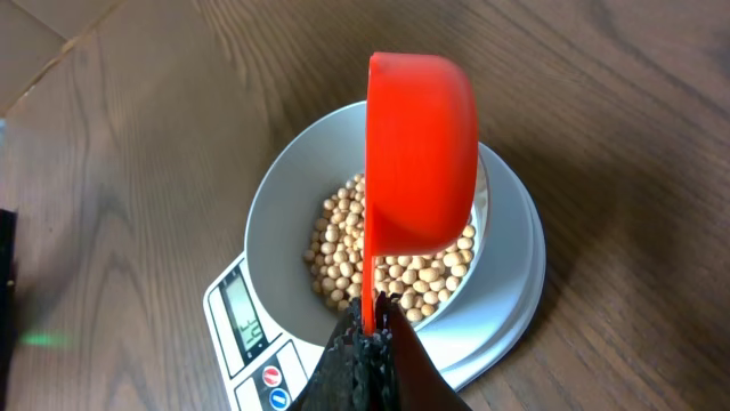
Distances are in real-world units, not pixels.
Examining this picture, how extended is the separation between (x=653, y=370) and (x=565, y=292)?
46 millimetres

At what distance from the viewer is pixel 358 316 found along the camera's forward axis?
9.1 cm

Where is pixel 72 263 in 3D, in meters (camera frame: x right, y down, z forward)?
(-0.320, 0.066, 0.405)

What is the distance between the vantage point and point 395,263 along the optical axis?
0.607 ft

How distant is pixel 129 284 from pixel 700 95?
0.451 m

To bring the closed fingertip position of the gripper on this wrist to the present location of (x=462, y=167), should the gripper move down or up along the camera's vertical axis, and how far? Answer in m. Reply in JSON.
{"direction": "up", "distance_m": 0.044}

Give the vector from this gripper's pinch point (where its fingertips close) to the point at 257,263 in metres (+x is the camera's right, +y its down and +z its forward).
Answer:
(-0.051, -0.005, 0.087)

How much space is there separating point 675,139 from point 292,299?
0.718 ft

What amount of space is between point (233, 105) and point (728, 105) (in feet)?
1.268

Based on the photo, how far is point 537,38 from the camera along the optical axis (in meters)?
0.260

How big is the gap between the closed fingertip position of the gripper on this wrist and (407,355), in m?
0.029

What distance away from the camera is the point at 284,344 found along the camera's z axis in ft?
0.738

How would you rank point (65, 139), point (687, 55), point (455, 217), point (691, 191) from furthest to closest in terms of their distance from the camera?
1. point (65, 139)
2. point (687, 55)
3. point (691, 191)
4. point (455, 217)

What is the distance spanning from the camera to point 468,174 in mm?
96

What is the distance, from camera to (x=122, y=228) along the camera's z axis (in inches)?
15.30

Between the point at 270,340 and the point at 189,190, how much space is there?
0.201m

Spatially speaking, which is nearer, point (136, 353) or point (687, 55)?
point (687, 55)

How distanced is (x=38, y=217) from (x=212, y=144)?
1.009 ft

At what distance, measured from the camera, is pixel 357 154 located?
0.210 metres

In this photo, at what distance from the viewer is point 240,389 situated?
23.2 cm

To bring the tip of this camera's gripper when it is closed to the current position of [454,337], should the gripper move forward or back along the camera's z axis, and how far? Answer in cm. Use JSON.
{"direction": "forward", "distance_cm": 7.4}

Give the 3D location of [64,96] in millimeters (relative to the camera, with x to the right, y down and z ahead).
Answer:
(-508, -182, 626)

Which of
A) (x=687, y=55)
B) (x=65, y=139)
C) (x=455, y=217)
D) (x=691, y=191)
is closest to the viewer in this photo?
(x=455, y=217)

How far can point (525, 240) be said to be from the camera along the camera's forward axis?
0.173 m

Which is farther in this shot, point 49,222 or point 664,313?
point 49,222

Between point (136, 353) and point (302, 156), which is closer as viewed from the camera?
point (302, 156)

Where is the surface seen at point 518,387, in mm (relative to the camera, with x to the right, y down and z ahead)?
(78, 91, 182)
